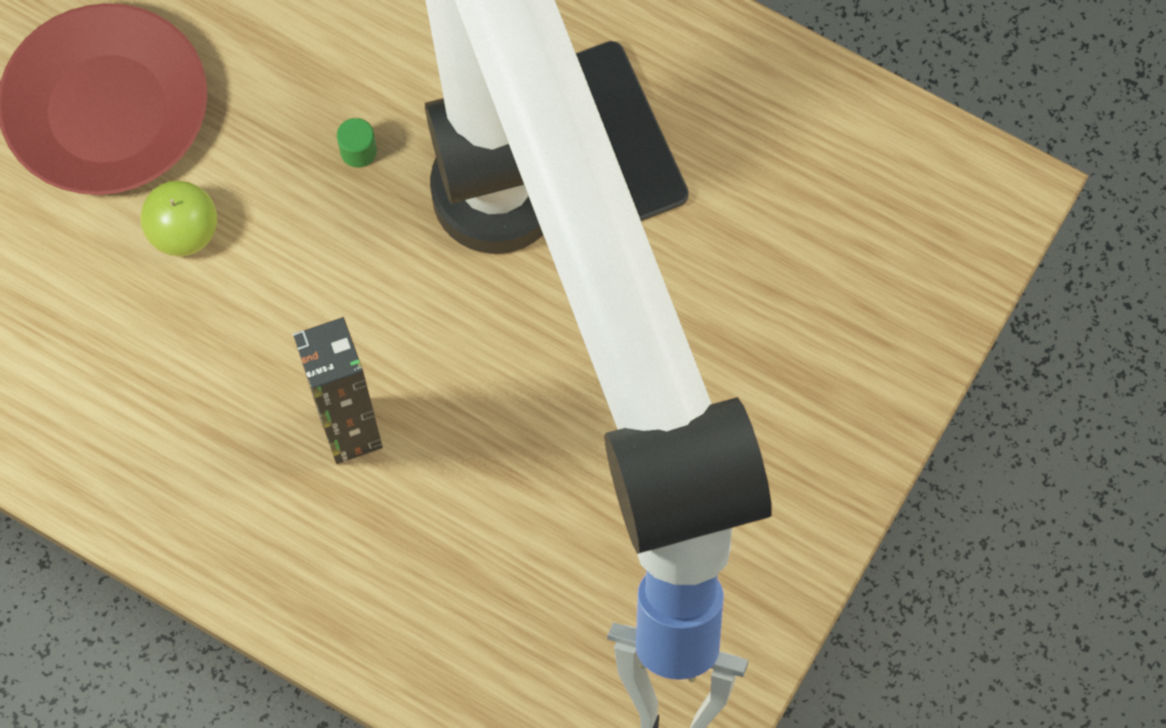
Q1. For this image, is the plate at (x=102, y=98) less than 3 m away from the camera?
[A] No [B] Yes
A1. [B]

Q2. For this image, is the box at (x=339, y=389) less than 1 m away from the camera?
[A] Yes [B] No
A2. [B]

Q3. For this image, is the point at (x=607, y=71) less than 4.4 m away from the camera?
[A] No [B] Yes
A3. [B]

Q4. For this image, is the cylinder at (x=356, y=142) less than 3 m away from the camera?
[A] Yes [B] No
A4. [A]

